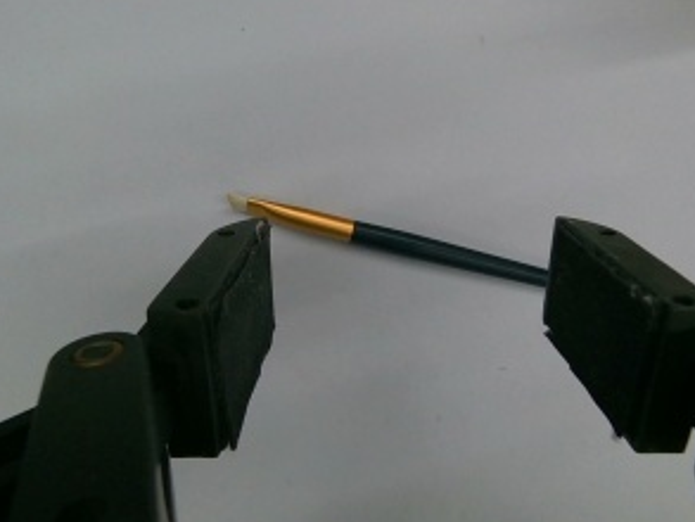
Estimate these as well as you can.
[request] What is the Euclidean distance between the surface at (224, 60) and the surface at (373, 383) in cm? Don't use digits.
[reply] Twelve centimetres
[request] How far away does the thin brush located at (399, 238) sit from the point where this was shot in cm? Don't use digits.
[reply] Eighteen centimetres
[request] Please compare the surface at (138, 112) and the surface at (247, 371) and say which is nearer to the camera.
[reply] The surface at (247, 371)
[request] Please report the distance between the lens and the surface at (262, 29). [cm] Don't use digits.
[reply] Nineteen centimetres
